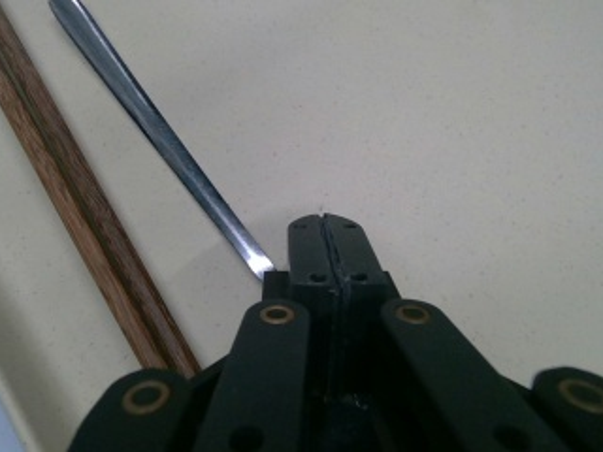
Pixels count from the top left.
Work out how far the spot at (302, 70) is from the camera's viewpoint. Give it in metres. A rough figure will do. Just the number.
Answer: 0.14
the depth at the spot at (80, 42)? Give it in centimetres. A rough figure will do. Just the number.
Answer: 13
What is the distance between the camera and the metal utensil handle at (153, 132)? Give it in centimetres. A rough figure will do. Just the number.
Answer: 12
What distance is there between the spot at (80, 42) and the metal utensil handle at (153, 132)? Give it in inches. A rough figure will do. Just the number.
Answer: 2
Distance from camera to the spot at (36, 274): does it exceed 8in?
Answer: No.
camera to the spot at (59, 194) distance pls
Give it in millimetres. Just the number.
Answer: 113
